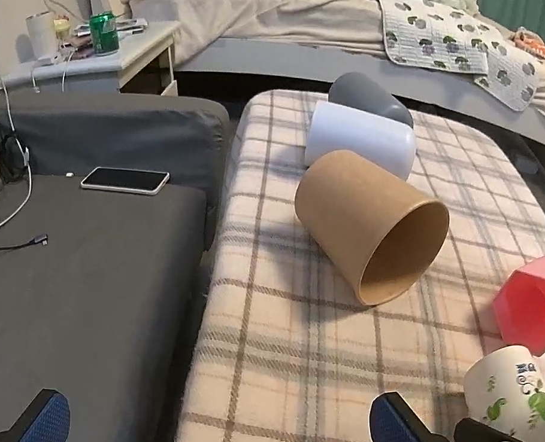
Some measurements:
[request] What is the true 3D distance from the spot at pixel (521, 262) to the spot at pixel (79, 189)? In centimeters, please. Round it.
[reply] 71
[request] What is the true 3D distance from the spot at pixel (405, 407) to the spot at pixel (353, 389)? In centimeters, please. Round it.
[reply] 12
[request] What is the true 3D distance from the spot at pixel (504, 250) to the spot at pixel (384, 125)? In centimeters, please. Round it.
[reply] 17
